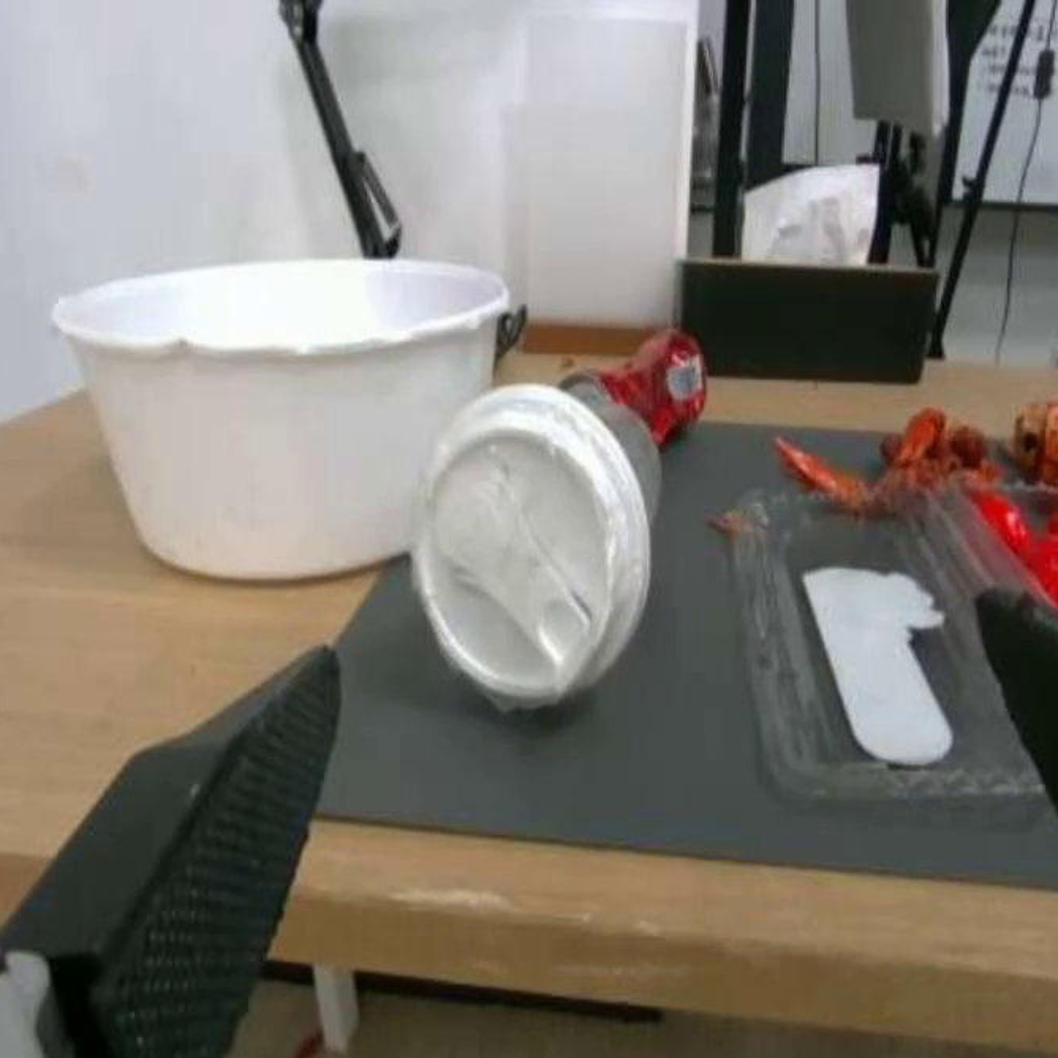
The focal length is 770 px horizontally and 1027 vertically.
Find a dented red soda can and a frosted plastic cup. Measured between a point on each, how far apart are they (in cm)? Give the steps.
Dented red soda can: pixel (653, 381), depth ≈ 50.3 cm
Frosted plastic cup: pixel (536, 538), depth ≈ 26.3 cm
Offset in the image plane ≈ 10.5 cm
Depth offset = 50.3 - 26.3 = 24.0 cm
Total distance = √(offset in the image plane² + depth offset²) = √(10.5² + 24.0²) = 26.2 cm
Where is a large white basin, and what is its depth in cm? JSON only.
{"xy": [280, 405], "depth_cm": 33.2}
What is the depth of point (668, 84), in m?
0.709
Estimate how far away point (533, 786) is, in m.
0.264
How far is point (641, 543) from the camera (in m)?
0.269
